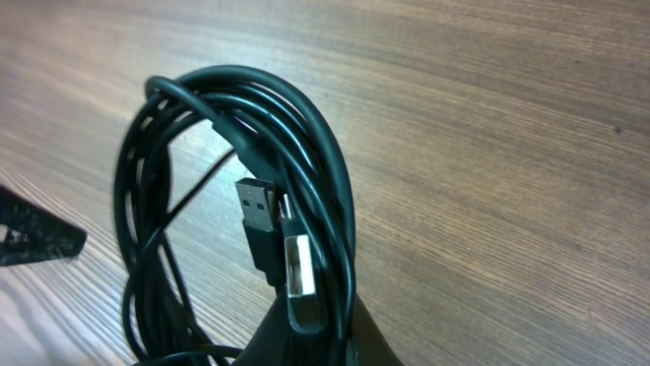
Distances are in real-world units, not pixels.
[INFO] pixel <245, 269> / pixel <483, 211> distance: 21.4 cm
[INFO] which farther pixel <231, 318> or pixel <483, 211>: Pixel <231, 318>
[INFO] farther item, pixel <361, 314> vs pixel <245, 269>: Pixel <245, 269>
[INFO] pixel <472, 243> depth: 25.8 cm
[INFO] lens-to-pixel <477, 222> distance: 26.0 cm
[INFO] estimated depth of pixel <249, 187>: 9.8 cm
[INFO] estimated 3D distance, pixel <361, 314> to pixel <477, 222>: 21.9 cm
